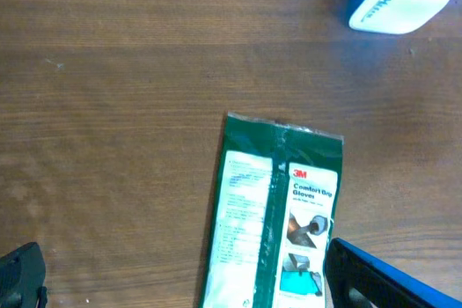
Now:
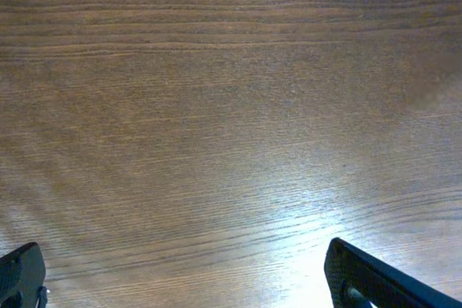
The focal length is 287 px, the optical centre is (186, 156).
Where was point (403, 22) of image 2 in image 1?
[328, 115]
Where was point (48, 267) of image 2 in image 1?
[91, 279]
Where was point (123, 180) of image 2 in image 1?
[152, 212]
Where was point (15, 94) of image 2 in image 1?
[92, 153]
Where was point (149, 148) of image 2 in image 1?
[170, 189]
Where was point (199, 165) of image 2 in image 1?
[204, 203]
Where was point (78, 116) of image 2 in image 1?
[127, 167]
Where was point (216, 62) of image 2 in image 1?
[212, 137]
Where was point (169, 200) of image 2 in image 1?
[183, 228]
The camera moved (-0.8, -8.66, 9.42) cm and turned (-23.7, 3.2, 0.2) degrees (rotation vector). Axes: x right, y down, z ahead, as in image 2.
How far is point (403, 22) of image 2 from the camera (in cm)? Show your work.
In image 1: (328, 115)
Lens distortion: small
With the camera's turn undone = (328, 115) rotated by (23.7, -3.2, -0.2) degrees = (329, -19)
Disparity in x = 329 - 403 = -74 px
Pixels from centre = 329 - 186 = 143 px
Depth = (focal length * move right - pixels from centre * move ahead) / disparity = (287 * (-0.8) - 143 * 9.42) / (-74) = (-229.6 - 1347.06) / (-74) = -1576.66 / (-74) = 21.3 cm
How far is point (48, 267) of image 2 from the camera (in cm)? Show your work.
In image 1: (91, 279)
Lens distortion: small
With the camera's turn undone = (91, 279) rotated by (23.7, -3.2, -0.2) degrees = (82, 155)
Disparity in y = 155 - 267 = -112 px
Pixels from centre = 155 - 156 = -1 px
Depth = (focal length * move down - pixels from centre * move ahead) / disparity = (287 * (-8.66) - (-1) * 9.42) / (-112) = (-2485.42 - (-9.42)) / (-112) = -2476 / (-112) = 22.1 cm
